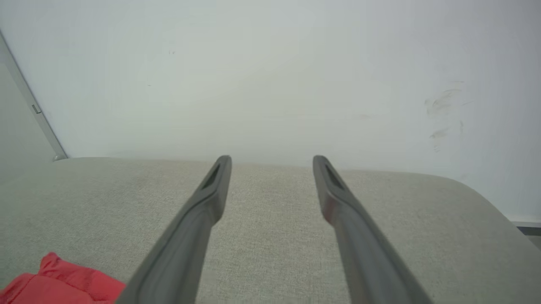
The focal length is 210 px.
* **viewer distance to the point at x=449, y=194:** 380 mm
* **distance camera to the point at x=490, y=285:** 226 mm
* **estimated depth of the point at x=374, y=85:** 535 mm
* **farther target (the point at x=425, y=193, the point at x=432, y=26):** the point at x=432, y=26
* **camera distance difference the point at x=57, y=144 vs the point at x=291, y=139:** 213 mm
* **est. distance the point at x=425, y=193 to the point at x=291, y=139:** 362 mm
